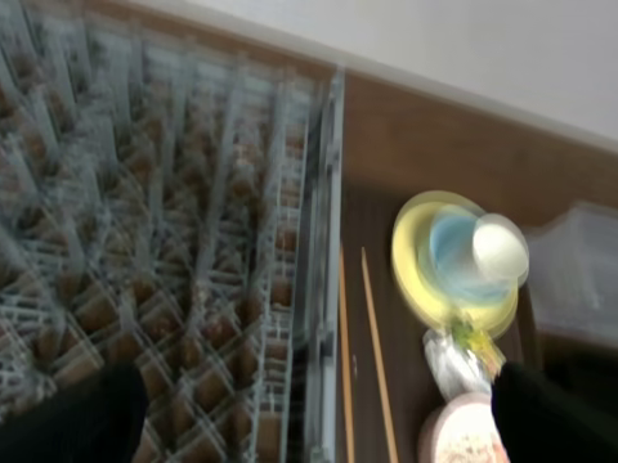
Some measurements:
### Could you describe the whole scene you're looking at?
A large grey dish rack fills the left side of the view, next to a pair of long, thin wooden sticks that look like chopsticks. To the right are stacked yellow, light blue and white dishes, a small shiny packet, a pale round item and part of a translucent container. Dark gripper fingers show at the two lower corners.

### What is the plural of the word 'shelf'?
Shelves

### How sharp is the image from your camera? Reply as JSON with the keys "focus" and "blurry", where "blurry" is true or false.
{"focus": "soft", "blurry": true}

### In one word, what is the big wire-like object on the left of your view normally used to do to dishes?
Drying

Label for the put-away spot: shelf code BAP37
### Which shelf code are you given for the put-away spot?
BAP37

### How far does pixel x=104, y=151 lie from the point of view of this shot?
16.6 inches

